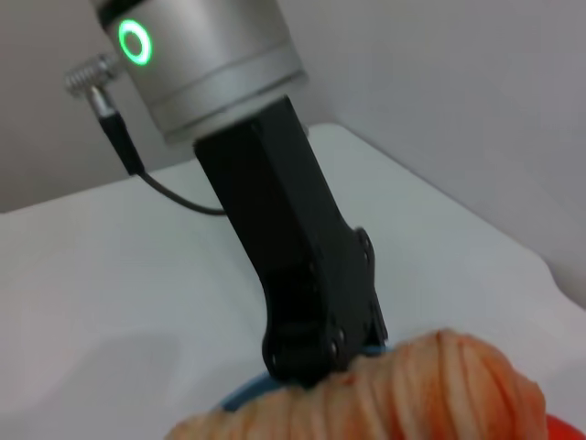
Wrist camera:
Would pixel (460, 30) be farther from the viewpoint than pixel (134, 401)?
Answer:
Yes.
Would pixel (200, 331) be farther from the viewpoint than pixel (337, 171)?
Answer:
No.
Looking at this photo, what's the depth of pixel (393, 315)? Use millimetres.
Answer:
467
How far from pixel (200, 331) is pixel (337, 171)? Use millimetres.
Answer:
287
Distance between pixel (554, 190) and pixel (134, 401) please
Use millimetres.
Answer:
379
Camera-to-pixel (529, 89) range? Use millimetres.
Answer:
461
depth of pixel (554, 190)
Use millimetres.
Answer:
474
